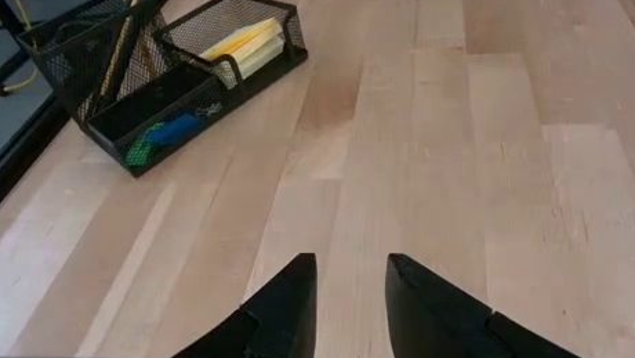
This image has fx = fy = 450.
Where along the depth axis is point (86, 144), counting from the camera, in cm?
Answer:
Its depth is about 41.0 centimetres.
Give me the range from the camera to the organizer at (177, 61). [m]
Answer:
Its depth is about 0.414 metres.
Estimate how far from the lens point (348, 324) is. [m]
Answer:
Roughly 0.246 metres.
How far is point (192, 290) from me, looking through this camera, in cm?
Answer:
The camera is 27.8 centimetres from point (192, 290).
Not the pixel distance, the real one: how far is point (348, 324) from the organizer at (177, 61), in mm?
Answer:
I get 292 millimetres.
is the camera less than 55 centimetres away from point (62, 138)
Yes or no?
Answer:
Yes
